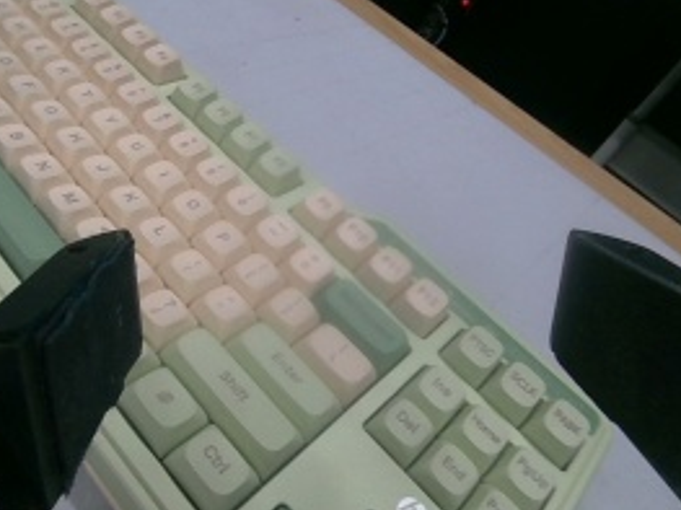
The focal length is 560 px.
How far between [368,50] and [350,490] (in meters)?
0.37

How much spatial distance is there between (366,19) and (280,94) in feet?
0.72

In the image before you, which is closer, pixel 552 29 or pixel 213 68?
pixel 213 68

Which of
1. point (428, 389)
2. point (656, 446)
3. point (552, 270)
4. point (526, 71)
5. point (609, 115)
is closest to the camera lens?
point (656, 446)

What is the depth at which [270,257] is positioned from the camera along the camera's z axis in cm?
21.3

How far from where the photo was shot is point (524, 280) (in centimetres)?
32.0

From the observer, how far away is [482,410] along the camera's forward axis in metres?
0.20

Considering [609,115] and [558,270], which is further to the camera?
[609,115]

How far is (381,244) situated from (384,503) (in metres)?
0.11

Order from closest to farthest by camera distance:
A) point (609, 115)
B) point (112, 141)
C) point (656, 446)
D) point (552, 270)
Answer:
point (656, 446) → point (112, 141) → point (552, 270) → point (609, 115)

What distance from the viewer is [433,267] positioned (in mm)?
244

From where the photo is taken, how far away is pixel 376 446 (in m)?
0.18

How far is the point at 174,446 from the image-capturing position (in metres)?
0.16

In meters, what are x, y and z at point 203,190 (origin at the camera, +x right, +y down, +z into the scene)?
(-0.056, -0.026, 0.224)

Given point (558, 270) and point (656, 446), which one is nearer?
point (656, 446)

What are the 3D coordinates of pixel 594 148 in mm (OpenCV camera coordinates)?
(708, -299, 1622)

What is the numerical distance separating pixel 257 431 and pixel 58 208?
0.10 m

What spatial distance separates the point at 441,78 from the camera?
46.6 centimetres

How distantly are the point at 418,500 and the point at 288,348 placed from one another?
61mm

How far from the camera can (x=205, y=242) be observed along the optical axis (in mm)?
206

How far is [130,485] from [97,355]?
8.9 cm

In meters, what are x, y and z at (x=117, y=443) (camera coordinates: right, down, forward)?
(-0.063, 0.053, 0.154)

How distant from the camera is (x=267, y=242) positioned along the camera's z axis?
21.3 cm
